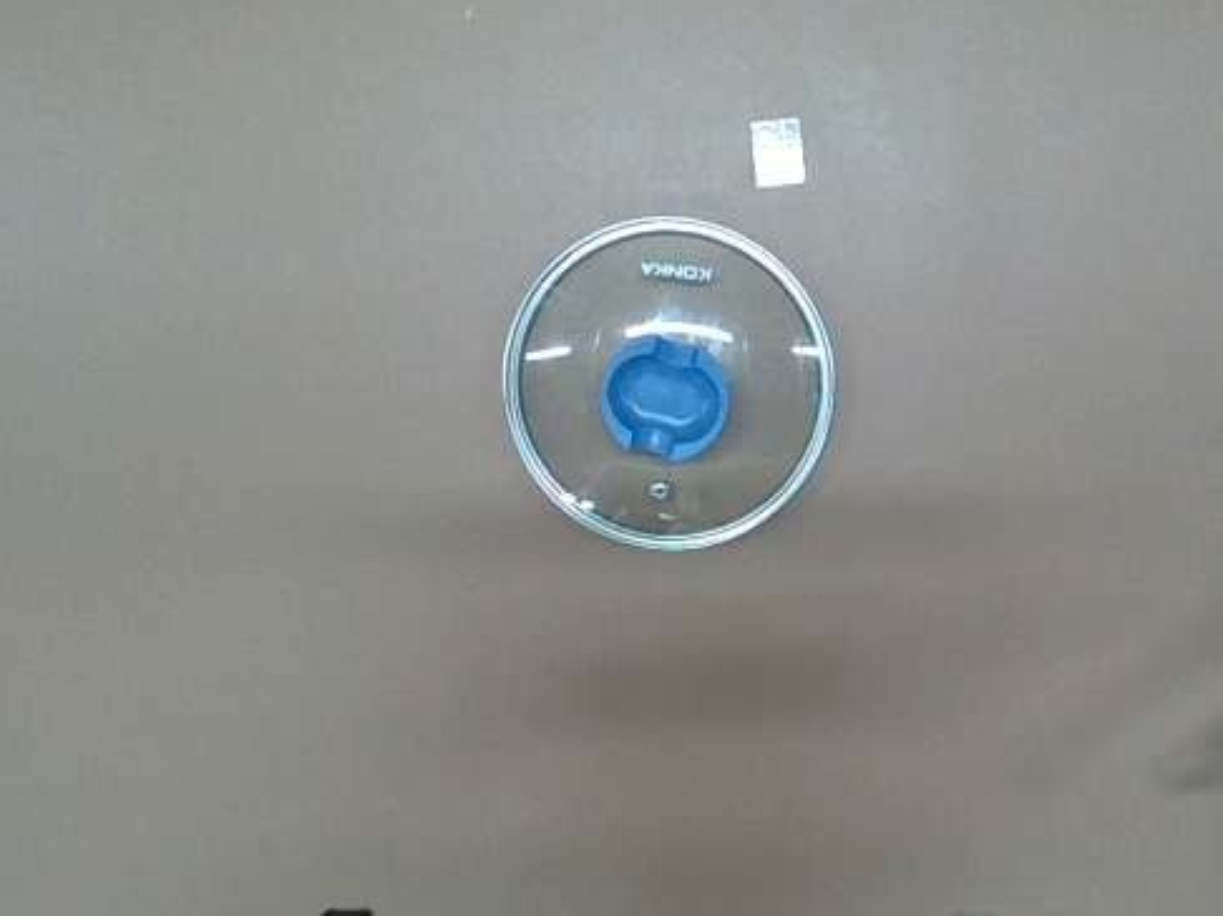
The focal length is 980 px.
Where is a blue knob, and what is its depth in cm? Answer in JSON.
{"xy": [663, 388], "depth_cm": 47.0}
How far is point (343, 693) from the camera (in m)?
0.554
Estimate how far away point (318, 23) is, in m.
0.464
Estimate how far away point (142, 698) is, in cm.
55.6
